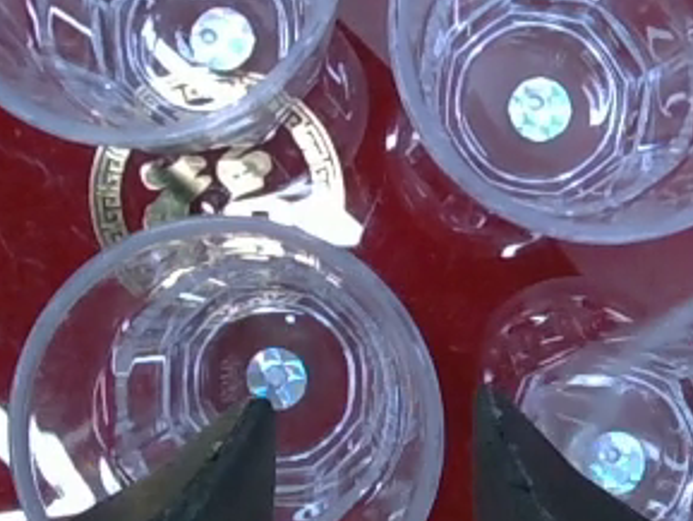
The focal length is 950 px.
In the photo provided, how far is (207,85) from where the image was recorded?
0.21 meters

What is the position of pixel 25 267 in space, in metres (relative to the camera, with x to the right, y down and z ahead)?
(-0.070, 0.002, 0.212)

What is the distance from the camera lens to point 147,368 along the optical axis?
19.1 centimetres

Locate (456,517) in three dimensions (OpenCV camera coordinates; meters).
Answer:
(0.024, 0.057, 0.207)

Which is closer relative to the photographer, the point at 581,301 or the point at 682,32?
the point at 682,32

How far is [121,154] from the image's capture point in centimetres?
21.1

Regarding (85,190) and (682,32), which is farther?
(85,190)

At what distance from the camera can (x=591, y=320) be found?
207 mm

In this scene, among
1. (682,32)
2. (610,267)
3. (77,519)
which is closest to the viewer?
(77,519)

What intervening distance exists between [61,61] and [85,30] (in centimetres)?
1.8

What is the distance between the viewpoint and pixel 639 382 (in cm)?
19.8

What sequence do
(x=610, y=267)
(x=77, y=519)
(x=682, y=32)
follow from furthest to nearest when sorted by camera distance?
1. (x=610, y=267)
2. (x=682, y=32)
3. (x=77, y=519)

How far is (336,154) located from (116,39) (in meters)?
0.05

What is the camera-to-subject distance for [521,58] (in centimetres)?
20.1

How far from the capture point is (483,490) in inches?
4.95

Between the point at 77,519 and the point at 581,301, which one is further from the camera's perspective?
the point at 581,301

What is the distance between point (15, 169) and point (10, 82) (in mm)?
73

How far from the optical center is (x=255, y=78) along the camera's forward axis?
0.21 metres

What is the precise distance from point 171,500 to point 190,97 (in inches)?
4.90

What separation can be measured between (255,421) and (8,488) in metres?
0.10

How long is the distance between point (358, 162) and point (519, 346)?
2.12 inches

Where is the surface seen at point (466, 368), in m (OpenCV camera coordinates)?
(0.027, 0.024, 0.208)

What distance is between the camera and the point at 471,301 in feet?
0.68
